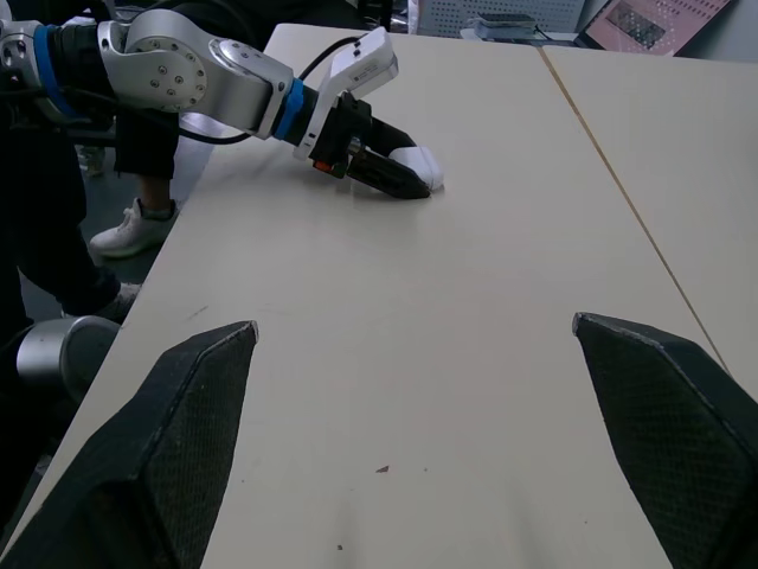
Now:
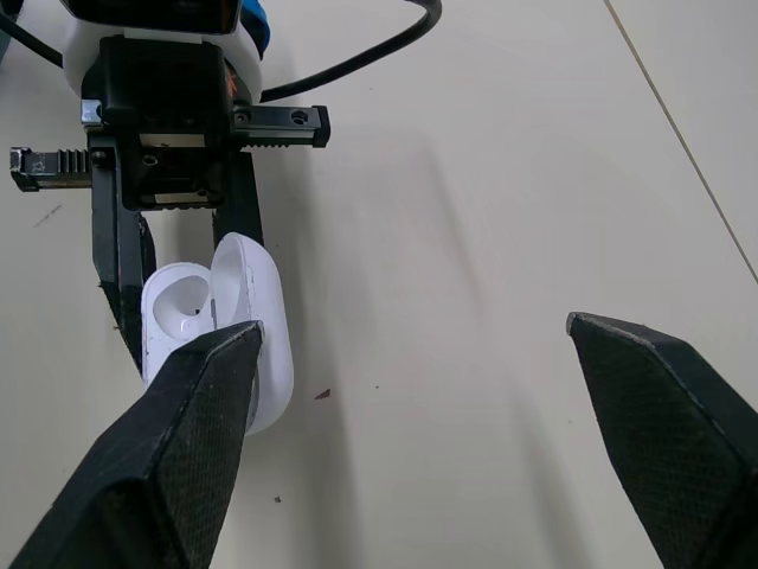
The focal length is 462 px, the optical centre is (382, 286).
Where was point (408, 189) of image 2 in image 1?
[468, 323]
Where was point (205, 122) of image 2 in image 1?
moved
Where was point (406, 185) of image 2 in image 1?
[467, 320]
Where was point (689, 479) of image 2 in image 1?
on the gripper
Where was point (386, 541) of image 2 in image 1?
out of view
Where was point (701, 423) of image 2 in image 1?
on the gripper
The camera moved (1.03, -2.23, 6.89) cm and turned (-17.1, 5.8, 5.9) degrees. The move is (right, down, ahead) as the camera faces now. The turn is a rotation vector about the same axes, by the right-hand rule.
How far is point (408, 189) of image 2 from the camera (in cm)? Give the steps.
In image 1: (468, 323)
Lens distortion: small
Without the rotation = (468, 323) rotated by (17.1, -5.8, -5.9) degrees = (418, 177)
Parallax in y = 177 - 189 = -12 px
Pixels from centre = 177 - 286 = -109 px
Depth = (focal length · move down - pixels from centre · move ahead) / parallax = (462 · (-2.23) - (-109) · 6.89) / (-12) = (-1030.26 - (-751.01)) / (-12) = -279.25 / (-12) = 23.3 cm
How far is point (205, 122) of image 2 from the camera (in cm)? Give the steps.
In image 1: it moved, so can't triangulate
Estimated depth ≈ 13.7 cm
